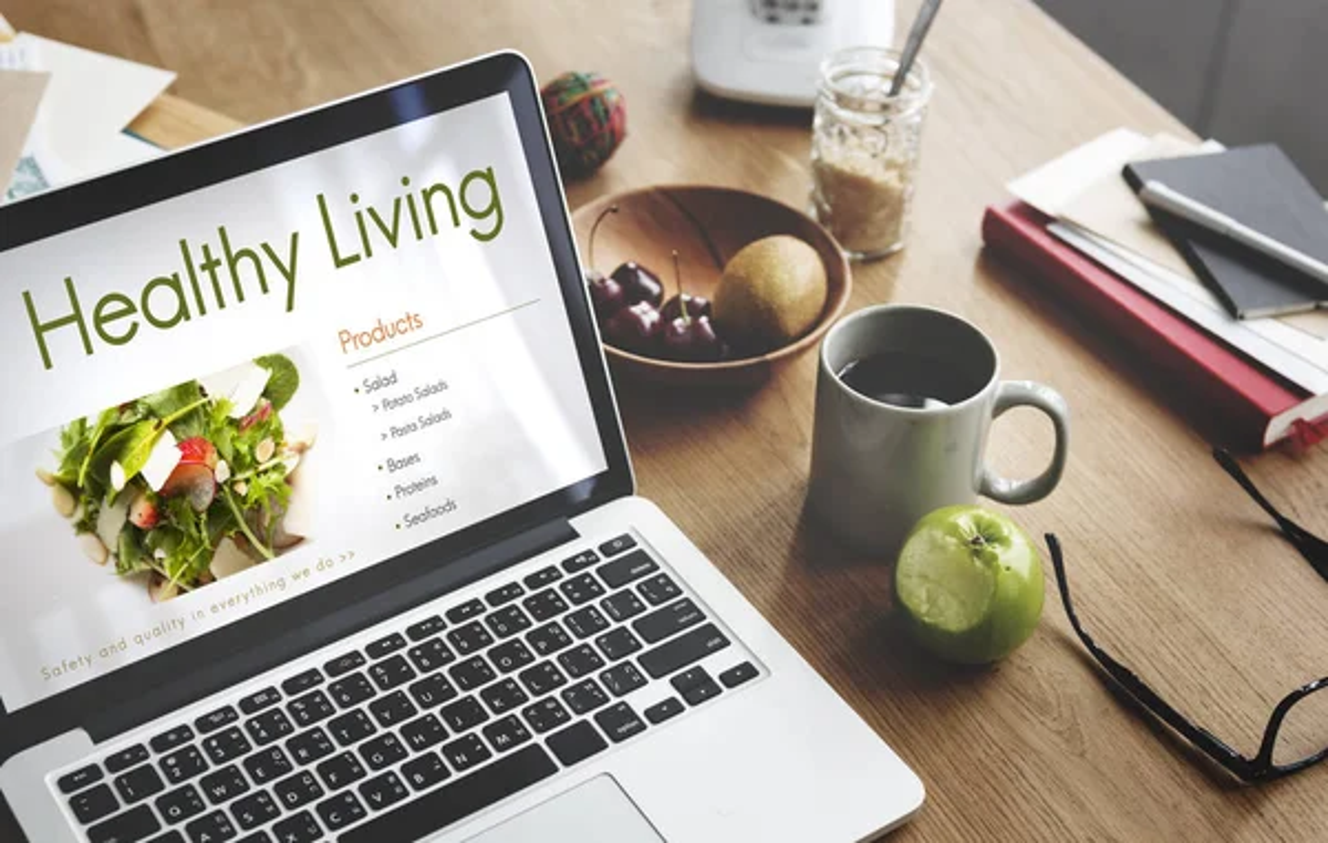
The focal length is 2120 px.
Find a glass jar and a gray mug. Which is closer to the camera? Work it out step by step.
Glass jar: at (866, 149), depth: about 116.2 cm
Gray mug: at (915, 430), depth: about 93.5 cm
Compare the depths: 93.5 < 116.2
Closer: gray mug
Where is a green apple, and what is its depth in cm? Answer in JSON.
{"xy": [970, 585], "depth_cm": 91.1}
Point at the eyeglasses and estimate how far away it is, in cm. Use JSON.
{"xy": [1163, 706], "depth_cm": 91.2}
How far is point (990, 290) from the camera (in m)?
1.158
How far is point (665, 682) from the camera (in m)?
0.903
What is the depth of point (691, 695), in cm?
89.9
